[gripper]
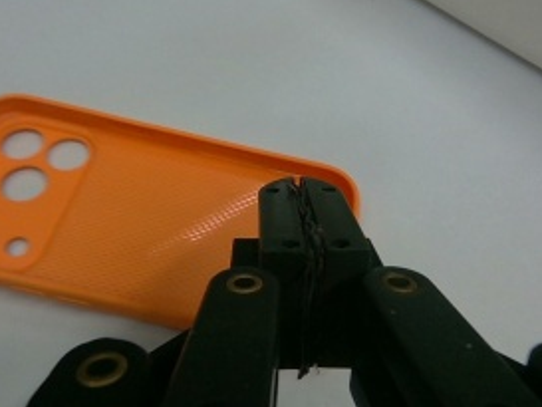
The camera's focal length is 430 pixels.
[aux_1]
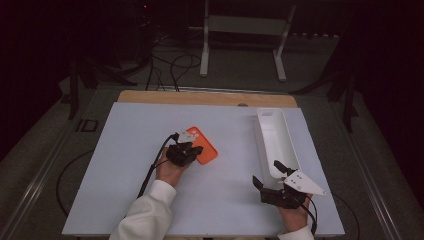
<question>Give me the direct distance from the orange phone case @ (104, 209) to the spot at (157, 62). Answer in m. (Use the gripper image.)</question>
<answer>Straight line: 0.088 meters.</answer>
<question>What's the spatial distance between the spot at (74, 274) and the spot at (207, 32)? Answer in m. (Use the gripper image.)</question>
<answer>I get 0.146 meters.</answer>
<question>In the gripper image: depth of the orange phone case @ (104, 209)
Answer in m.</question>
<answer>It's about 0.160 meters away.</answer>
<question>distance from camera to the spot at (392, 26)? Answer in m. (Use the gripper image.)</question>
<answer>Depth: 0.253 meters.</answer>
